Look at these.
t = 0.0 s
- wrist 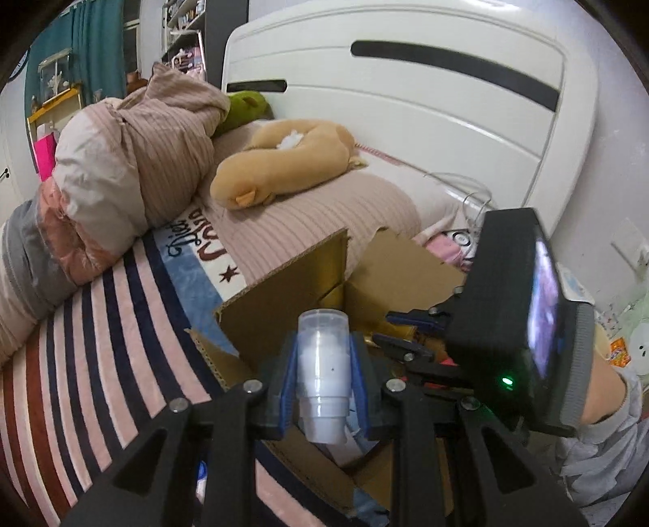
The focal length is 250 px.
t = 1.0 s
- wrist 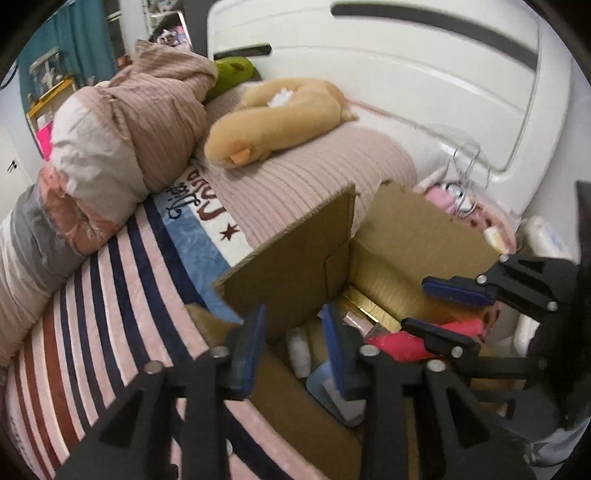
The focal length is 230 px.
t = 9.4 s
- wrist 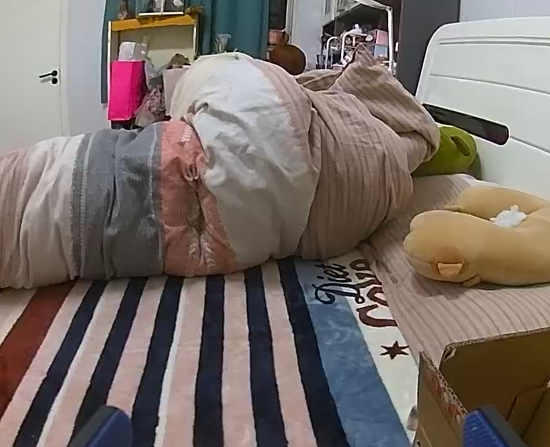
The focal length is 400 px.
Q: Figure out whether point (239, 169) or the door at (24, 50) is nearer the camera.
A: point (239, 169)
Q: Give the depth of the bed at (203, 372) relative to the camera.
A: approx. 45.7 cm
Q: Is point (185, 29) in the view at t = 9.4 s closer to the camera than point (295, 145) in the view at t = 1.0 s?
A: no
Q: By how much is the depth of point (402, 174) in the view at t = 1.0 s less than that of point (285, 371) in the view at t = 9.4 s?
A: 14.5 cm
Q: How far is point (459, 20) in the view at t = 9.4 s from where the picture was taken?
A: approx. 135.1 cm
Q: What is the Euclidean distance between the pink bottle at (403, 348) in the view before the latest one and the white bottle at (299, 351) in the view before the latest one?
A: approx. 11.4 cm
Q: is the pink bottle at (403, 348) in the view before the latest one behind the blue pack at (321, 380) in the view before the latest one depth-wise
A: no
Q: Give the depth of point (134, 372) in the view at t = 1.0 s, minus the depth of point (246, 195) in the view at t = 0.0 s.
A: -14.3 cm
